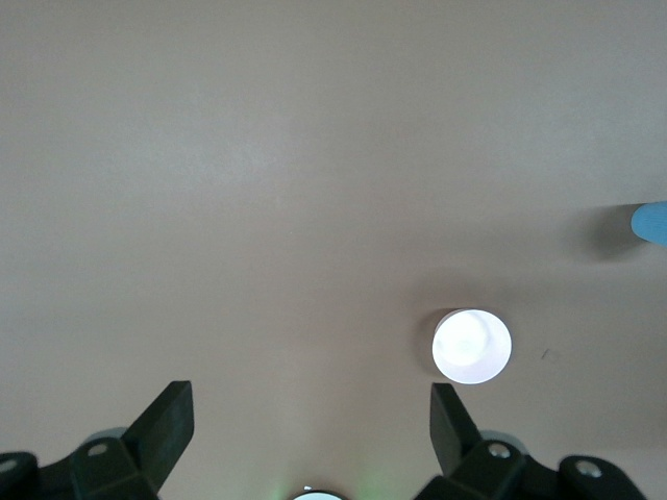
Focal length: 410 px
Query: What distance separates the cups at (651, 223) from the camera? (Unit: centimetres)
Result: 55.4
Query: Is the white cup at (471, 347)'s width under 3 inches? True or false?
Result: False.
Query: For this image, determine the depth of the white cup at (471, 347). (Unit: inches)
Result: 25.5
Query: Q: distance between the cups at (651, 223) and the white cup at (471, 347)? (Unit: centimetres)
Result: 30.7
